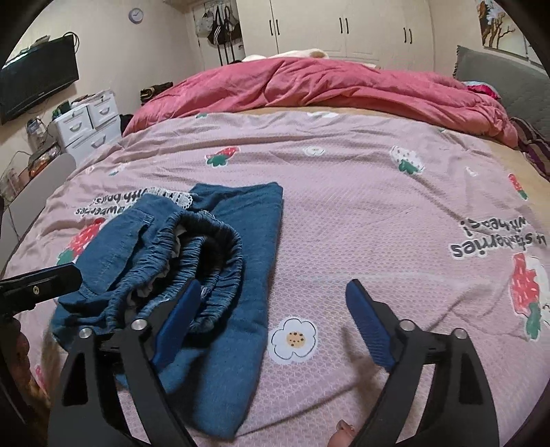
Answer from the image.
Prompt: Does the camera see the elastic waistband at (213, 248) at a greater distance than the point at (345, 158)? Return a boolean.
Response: false

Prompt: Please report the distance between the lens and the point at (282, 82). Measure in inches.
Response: around 24.1 in

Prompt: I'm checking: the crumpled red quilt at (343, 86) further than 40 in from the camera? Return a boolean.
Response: false

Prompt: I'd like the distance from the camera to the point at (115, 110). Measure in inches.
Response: around 42.5 in

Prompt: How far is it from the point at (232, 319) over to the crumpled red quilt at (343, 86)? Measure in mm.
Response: around 731 mm

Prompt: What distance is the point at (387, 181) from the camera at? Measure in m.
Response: around 0.247 m

